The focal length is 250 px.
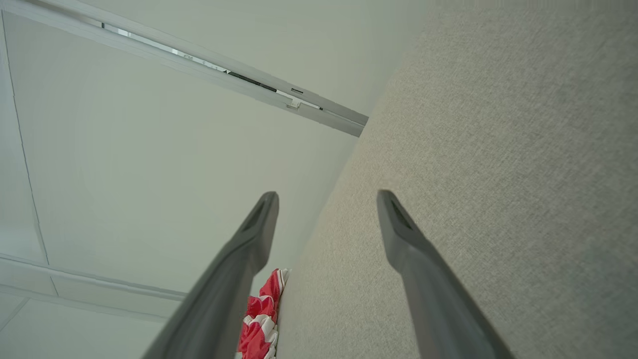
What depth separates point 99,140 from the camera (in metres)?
0.73

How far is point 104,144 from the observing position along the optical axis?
0.74 metres

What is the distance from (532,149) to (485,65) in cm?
9.8

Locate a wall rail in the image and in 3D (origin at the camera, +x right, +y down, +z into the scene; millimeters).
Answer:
(225,75), at (-262, -292, 688)

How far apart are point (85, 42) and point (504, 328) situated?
96.0cm

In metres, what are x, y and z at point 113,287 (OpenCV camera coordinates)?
(-0.878, 0.465, 1.023)

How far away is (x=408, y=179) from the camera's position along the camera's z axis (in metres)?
0.27

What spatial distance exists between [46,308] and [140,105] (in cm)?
99.5

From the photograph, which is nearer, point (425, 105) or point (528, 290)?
point (528, 290)

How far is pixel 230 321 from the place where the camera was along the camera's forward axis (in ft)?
0.21

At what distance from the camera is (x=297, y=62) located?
688 millimetres

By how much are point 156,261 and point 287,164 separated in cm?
69.8

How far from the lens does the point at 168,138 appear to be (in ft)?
2.48

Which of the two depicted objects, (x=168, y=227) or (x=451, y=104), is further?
(x=168, y=227)

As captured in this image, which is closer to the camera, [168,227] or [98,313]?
[168,227]

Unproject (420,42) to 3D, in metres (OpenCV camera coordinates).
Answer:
(0.147, -0.197, 0.351)

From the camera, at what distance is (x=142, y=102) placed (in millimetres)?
698

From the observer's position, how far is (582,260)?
122mm
